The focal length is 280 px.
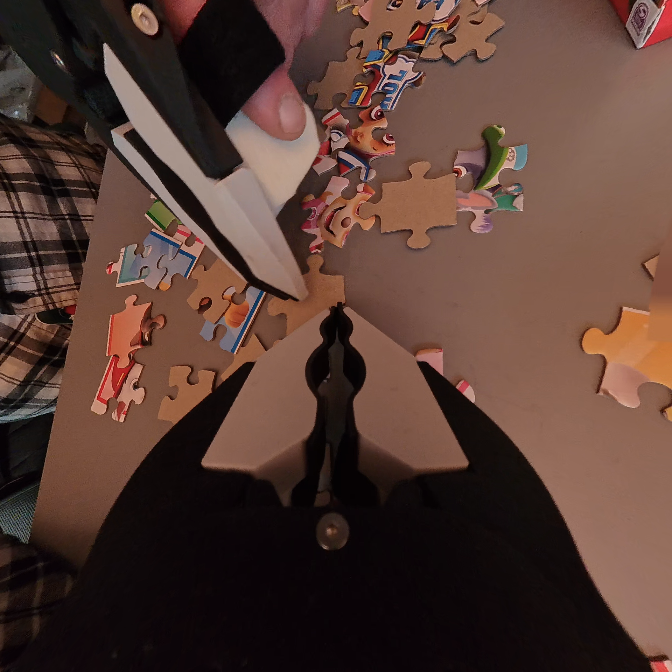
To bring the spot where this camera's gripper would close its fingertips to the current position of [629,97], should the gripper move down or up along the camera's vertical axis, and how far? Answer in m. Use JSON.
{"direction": "up", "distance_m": 0.100}

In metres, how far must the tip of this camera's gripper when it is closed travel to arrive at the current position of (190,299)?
0.11

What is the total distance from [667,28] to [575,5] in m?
0.05

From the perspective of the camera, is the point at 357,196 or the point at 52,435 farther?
the point at 52,435

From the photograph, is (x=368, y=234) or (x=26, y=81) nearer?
(x=368, y=234)

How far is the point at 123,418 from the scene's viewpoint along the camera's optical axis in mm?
187

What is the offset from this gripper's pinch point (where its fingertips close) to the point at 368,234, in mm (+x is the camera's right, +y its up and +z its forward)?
(18, 44, 10)

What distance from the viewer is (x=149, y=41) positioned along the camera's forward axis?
7.2 cm

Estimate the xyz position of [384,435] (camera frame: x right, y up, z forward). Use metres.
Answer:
(0.012, -0.025, 0.071)

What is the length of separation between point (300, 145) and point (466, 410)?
0.400 feet

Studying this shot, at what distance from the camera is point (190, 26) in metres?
0.09

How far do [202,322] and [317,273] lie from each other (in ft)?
0.28

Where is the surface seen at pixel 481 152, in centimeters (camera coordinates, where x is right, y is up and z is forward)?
(7.8, 9.9, 15.2)

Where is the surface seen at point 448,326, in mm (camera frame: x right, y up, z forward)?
(55, 5, 139)

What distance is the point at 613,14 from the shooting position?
0.15 metres

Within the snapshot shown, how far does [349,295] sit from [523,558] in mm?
128

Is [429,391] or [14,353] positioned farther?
[14,353]

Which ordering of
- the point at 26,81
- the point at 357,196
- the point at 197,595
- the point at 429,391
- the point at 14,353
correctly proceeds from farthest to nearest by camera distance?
the point at 26,81 > the point at 14,353 > the point at 357,196 > the point at 429,391 > the point at 197,595

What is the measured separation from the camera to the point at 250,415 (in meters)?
0.07

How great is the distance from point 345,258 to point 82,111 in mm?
133

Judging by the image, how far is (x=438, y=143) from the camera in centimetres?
16.2

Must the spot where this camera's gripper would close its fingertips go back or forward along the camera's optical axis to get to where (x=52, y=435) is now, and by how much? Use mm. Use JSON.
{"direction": "forward", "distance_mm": 51}

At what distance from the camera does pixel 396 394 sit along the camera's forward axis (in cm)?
8.3

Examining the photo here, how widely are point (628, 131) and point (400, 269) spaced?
12.0 cm

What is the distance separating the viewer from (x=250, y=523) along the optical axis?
0.05 meters

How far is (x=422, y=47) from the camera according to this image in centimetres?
17.9

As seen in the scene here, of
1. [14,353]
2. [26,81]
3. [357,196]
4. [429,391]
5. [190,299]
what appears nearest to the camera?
[429,391]
